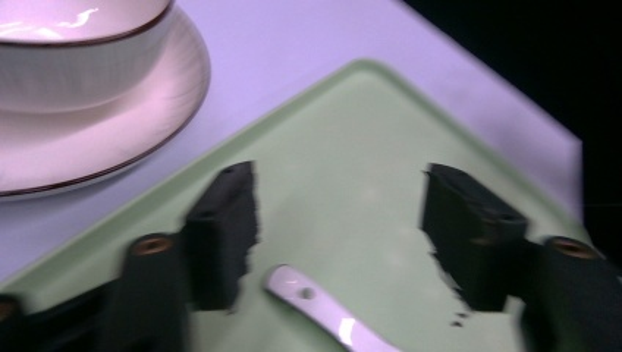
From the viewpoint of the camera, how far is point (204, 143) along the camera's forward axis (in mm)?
198

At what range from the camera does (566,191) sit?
1.159 feet

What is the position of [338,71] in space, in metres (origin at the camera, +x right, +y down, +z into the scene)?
(0.024, -0.093, 0.280)

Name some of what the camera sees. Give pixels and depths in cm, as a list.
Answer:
- white spoon [323, 311]: 15.3 cm

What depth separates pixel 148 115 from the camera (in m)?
0.181

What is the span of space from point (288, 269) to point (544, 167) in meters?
0.349

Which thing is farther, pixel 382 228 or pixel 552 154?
pixel 552 154

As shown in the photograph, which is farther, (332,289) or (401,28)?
(401,28)

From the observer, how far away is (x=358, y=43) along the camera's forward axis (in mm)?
355

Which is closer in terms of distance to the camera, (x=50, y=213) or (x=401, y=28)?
(x=50, y=213)

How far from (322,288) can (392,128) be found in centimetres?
16.5

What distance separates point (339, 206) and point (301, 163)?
0.038 m

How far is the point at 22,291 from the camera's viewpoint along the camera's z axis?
120 millimetres

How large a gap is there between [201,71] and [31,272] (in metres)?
0.129

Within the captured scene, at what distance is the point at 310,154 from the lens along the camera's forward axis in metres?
0.224

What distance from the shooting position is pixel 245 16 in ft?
0.969

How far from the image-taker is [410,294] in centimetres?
19.2

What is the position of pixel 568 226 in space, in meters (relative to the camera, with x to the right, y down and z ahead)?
(0.240, 0.047, 0.294)
